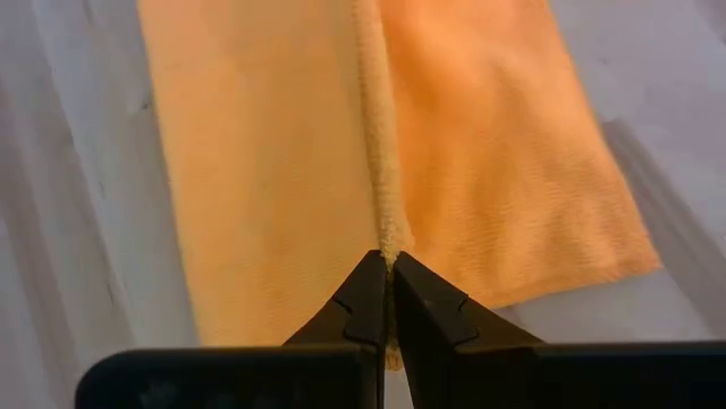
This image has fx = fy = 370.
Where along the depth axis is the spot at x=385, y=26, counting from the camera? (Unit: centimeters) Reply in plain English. The spot at x=385, y=26 sits 17.6 centimeters from the camera.
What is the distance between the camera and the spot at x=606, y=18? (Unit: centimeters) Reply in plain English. The spot at x=606, y=18 sits 15.4 centimeters from the camera.
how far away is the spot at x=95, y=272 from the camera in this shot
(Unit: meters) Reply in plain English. The camera sees the spot at x=95, y=272 at a depth of 0.221 meters.
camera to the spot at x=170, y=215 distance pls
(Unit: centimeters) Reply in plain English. From the lens, the spot at x=170, y=215 is about 20.9 centimeters away.
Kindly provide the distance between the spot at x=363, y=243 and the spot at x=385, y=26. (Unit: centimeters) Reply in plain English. The 3D distance between the spot at x=363, y=243 and the spot at x=385, y=26 comes to 10.4 centimeters.
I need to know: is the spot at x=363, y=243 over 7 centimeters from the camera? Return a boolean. true
